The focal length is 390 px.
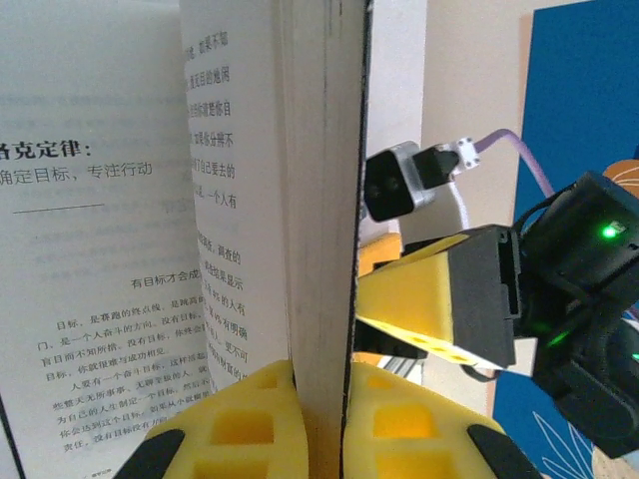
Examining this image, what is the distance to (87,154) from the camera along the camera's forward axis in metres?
0.16

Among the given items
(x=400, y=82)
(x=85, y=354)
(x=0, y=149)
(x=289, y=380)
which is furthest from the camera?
(x=400, y=82)

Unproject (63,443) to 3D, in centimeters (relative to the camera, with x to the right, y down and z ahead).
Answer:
(-11.6, 9.3, 17.6)

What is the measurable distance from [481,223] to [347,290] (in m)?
0.62

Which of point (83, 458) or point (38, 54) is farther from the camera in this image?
point (83, 458)

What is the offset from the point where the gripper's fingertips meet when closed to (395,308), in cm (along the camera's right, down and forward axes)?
(2.7, -0.8, 5.7)

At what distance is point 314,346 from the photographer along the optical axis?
0.225ft

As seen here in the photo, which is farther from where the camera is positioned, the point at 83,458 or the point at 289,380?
the point at 83,458

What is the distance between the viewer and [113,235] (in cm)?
17.6

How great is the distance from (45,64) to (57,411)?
0.15 m

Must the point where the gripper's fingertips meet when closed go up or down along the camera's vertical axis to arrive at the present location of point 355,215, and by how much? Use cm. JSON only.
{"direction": "up", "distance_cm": 3.8}

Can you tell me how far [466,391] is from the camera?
0.70 metres

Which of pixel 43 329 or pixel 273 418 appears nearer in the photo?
pixel 273 418

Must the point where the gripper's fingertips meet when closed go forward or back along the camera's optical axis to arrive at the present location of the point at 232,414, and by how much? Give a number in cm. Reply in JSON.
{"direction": "back", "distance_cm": 2.5}

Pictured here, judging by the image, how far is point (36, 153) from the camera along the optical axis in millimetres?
152

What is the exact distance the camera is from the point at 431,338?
14.6 cm

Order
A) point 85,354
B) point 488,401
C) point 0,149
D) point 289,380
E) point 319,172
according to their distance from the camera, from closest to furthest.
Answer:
point 319,172 < point 289,380 < point 0,149 < point 85,354 < point 488,401

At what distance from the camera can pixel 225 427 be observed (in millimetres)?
65

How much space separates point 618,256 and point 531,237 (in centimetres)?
4.6

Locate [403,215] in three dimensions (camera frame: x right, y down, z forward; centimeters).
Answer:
(5.2, -1.5, 24.6)

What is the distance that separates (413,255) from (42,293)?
15.6 centimetres

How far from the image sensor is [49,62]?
149mm

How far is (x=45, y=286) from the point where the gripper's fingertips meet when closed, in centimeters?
13.6

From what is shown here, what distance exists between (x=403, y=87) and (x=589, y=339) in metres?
0.36

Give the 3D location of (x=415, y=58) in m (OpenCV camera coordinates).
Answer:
(0.126, -0.239, 0.516)

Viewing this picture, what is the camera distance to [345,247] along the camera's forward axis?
0.06 meters

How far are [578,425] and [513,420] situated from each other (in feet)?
1.58
